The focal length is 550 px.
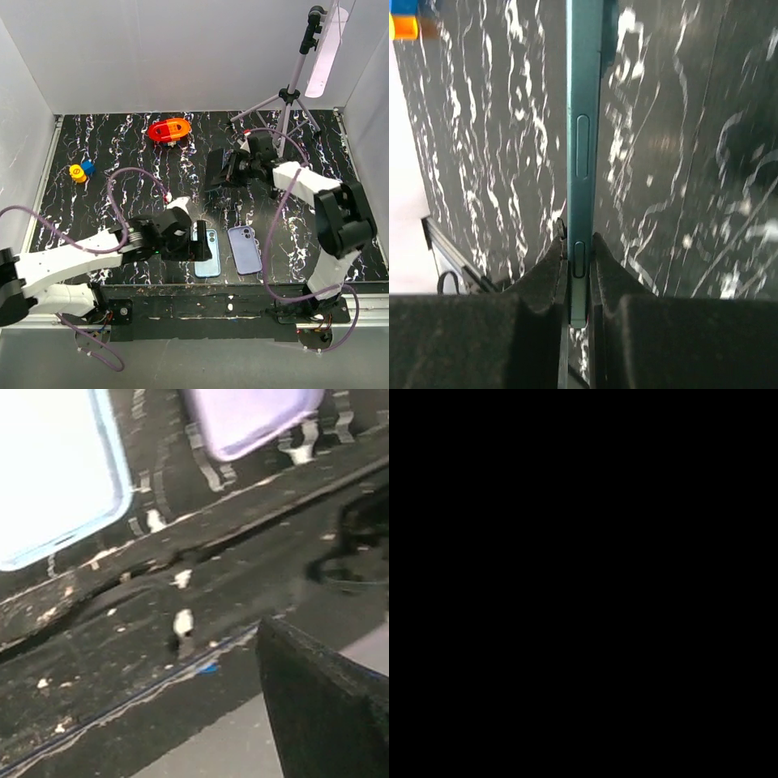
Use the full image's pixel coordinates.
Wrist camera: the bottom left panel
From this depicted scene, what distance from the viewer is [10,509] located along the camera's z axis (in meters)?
0.24

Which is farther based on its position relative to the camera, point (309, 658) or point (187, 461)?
point (187, 461)

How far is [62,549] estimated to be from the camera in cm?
26.3

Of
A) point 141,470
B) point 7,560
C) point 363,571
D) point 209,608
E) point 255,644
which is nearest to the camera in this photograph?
point 7,560

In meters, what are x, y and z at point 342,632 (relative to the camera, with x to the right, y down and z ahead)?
(0.109, 0.036, 0.429)

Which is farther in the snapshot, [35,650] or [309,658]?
[35,650]

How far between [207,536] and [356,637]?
18.1 cm

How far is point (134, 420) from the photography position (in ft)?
0.86

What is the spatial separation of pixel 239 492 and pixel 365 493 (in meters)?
0.11

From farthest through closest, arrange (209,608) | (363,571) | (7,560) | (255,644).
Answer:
(363,571) → (255,644) → (209,608) → (7,560)

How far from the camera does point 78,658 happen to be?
11.65 inches

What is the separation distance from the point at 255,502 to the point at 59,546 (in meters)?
0.13

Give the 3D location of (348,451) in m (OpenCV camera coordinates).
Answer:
(0.097, -0.084, 0.362)

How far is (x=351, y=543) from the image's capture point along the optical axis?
1.294ft

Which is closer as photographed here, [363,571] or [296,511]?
[296,511]

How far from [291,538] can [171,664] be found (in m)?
0.11

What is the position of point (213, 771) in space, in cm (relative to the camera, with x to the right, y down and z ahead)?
(1.2, 13.2, 39.8)

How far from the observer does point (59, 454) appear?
241mm

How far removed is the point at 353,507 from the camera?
384 millimetres

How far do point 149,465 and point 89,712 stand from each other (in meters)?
0.14

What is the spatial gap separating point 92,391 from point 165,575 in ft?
0.37

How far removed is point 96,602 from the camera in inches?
11.47

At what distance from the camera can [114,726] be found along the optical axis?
1.069 ft
